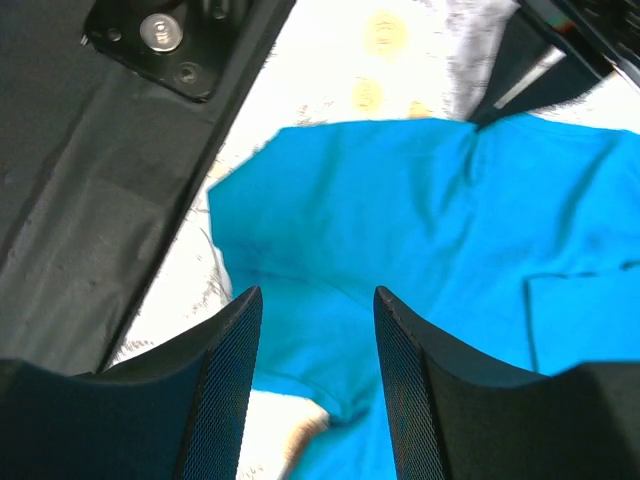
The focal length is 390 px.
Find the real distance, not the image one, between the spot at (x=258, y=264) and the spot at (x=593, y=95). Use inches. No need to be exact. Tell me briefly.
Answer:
About 11 inches.
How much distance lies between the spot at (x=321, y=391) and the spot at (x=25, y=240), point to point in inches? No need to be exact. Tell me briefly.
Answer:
About 7 inches.
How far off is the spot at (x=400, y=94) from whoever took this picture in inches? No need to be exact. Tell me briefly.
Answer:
The camera is 10 inches from the spot at (x=400, y=94).
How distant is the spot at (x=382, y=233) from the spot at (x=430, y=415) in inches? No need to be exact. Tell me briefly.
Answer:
My estimate is 7 inches.
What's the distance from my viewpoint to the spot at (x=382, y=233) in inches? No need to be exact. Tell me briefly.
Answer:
About 10 inches from the camera.
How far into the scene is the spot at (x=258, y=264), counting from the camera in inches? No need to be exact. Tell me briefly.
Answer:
Estimated at 9 inches.
